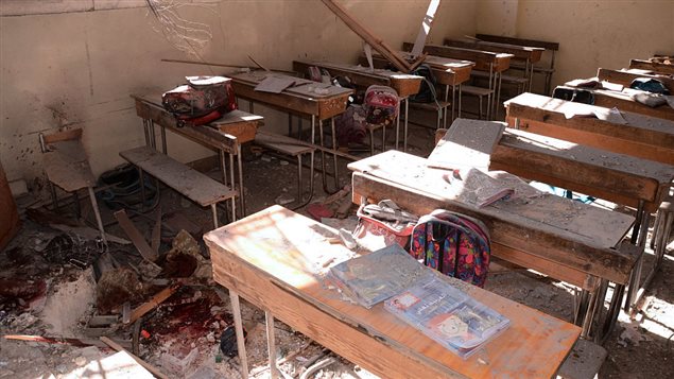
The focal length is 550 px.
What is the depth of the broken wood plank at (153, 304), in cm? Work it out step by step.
Endpoints: (123, 322), (180, 283)
Physical span ≈ 45.3 cm
Apparent span = √((180 − 123)² + (322 − 283)²) = 69 px
Distance = focal length × physical span ÷ apparent span = 550 × 45.3 ÷ 69 = 361.1 cm
